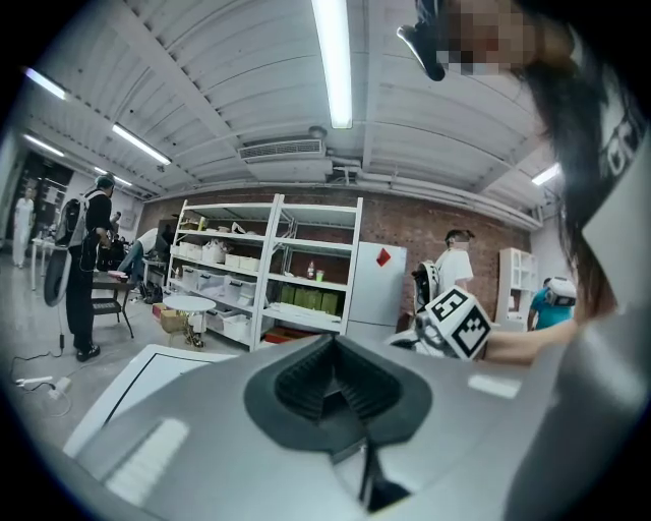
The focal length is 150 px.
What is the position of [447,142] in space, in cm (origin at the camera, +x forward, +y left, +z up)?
(136.0, -150.2, 147.8)

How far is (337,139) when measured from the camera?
1.774m

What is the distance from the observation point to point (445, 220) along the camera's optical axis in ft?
6.853

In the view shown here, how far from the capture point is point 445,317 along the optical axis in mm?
172

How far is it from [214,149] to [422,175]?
3582mm

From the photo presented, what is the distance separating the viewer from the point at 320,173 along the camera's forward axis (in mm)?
2099

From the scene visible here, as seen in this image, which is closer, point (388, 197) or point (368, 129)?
point (368, 129)

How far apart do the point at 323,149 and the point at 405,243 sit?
1755 millimetres

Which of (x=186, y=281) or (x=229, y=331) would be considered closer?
(x=229, y=331)

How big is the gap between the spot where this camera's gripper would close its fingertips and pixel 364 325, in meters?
1.568

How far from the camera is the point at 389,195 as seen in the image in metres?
2.260

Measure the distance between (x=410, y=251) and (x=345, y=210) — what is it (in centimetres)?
121.0

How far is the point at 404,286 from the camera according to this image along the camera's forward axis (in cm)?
206.9

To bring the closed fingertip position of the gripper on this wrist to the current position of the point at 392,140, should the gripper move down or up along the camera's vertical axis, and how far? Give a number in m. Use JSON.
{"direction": "up", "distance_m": 1.588}

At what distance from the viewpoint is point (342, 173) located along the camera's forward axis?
2.217m

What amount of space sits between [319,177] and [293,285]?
1.656 meters

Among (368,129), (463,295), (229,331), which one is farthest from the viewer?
(229,331)

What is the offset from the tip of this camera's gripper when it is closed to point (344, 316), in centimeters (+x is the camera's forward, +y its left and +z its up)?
(137.4, -15.6, -52.3)

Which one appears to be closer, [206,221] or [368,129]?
[368,129]

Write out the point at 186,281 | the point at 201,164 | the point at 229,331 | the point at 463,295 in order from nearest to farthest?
the point at 463,295, the point at 229,331, the point at 186,281, the point at 201,164

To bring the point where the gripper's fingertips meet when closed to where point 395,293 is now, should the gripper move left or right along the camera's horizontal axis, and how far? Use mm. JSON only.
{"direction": "right", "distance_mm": 685}

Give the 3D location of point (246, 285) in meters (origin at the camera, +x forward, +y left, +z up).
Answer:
(1.631, 0.933, -0.295)

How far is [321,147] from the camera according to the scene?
5.489 feet

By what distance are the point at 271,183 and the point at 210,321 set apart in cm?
231.4

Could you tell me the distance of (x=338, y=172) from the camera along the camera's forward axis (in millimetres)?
2207

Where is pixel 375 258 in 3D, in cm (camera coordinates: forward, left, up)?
(155.9, -49.9, 0.8)

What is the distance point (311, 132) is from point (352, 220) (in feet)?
3.641
